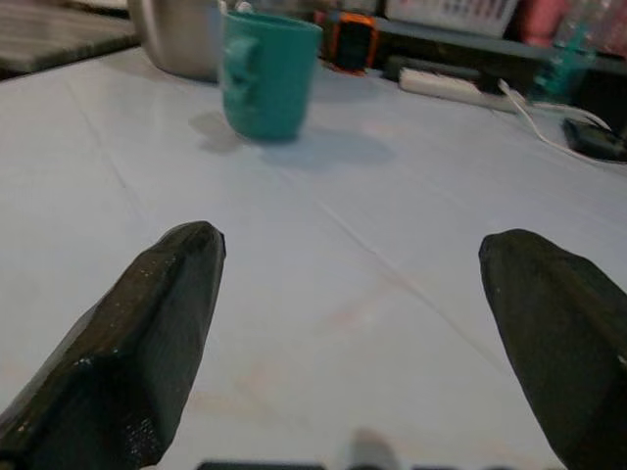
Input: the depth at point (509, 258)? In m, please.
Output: Maybe 0.088 m.
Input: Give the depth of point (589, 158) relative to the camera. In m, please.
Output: Close to 0.457 m.
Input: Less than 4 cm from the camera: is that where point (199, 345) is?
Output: nope
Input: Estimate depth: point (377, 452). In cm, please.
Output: It's about 13.6 cm away.
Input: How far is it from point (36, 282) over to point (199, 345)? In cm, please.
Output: Close to 13.7 cm.
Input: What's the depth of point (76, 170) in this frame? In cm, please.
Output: About 26.8 cm.
